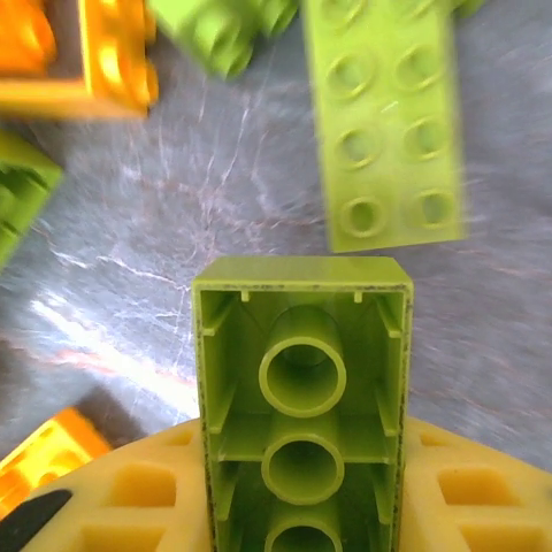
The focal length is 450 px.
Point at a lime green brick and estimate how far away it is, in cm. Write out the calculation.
Pixel: (304, 336)
Edge pixels: (200, 404), (405, 404)
Apparent span = 405 − 200 = 205 px
Physical span ≈ 3.0 cm
Depth = focal length × physical span ÷ apparent span = 450 × 3.0 ÷ 205 = 6.6 cm
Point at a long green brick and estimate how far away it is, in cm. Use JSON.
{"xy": [381, 54], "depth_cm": 10.2}
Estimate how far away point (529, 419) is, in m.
0.13
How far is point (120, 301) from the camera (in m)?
0.13
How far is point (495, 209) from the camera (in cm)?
12.5
